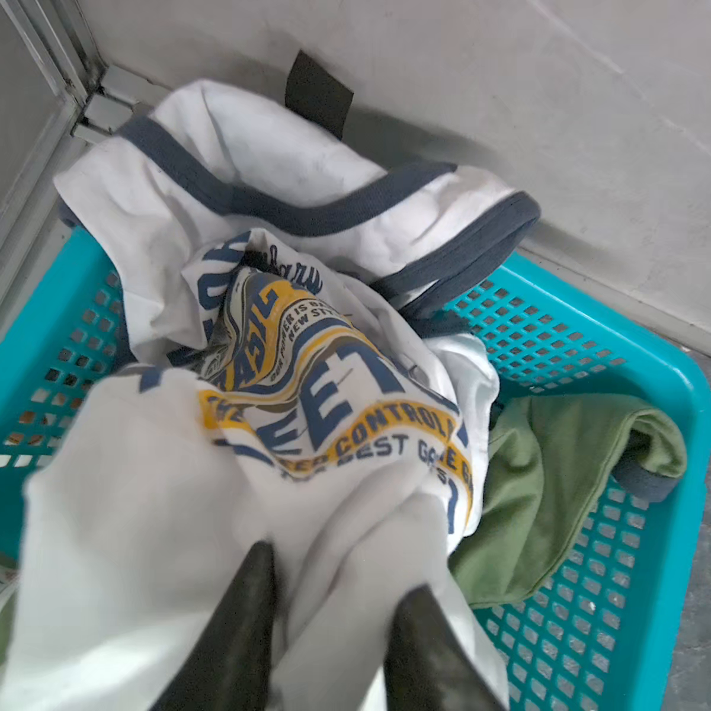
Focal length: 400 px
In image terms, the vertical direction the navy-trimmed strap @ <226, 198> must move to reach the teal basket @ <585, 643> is down.
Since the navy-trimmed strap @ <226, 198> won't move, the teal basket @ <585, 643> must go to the left in the image to meet it.
